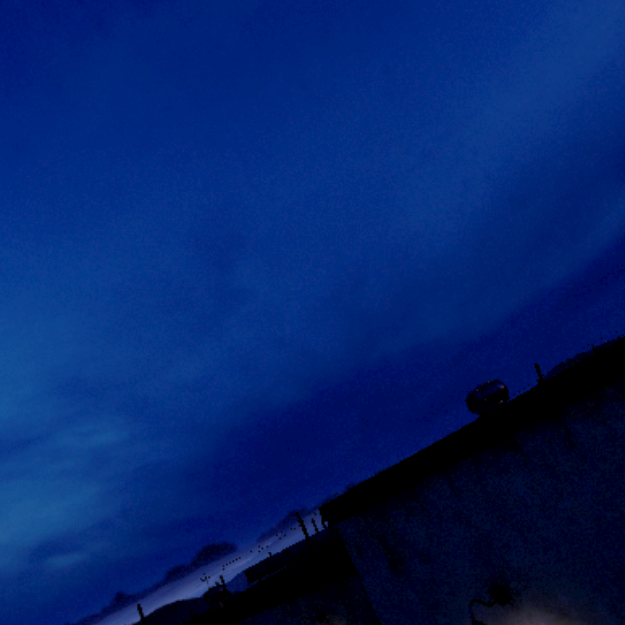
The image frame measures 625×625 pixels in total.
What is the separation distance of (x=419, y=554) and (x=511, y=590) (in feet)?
3.20

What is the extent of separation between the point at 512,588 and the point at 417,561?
1.01m

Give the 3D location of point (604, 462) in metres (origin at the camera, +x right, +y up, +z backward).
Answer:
(2.30, -1.19, -3.79)

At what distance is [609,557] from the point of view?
3774 mm

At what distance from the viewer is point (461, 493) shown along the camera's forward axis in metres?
4.69

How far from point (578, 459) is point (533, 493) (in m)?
0.52

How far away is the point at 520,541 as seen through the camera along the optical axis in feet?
14.1

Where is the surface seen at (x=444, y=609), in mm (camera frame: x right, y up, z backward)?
(1331, -2959, -4843)

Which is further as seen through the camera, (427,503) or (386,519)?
(386,519)

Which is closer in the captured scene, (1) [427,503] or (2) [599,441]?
(2) [599,441]

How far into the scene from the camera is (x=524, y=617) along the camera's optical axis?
4274mm

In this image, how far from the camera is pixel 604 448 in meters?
3.79

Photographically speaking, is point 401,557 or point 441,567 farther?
point 401,557

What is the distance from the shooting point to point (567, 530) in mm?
4001

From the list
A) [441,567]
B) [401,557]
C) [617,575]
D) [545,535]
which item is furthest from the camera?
[401,557]

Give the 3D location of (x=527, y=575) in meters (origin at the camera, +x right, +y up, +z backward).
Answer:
(1.90, -2.32, -4.25)

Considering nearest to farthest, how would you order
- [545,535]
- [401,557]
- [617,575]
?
[617,575] → [545,535] → [401,557]

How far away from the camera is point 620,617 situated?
12.2 feet

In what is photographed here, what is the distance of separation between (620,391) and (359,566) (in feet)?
11.4

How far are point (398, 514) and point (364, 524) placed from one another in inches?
20.3

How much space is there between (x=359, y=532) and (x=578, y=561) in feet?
7.80

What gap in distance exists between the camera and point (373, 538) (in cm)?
546

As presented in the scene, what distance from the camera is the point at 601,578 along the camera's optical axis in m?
3.82
